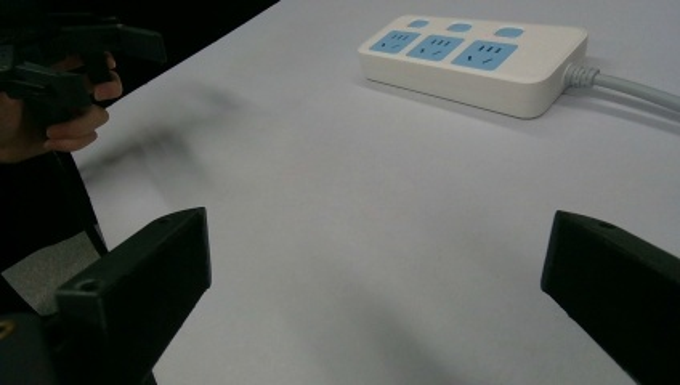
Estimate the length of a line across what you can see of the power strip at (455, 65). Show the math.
True span ≈ 15.9 cm
Edges: (359, 58), (564, 73)
Apparent span = √((564 - 359)² + (73 - 58)²) = 206 px
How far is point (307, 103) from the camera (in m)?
0.33
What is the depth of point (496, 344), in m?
0.15
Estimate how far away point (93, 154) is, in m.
0.42
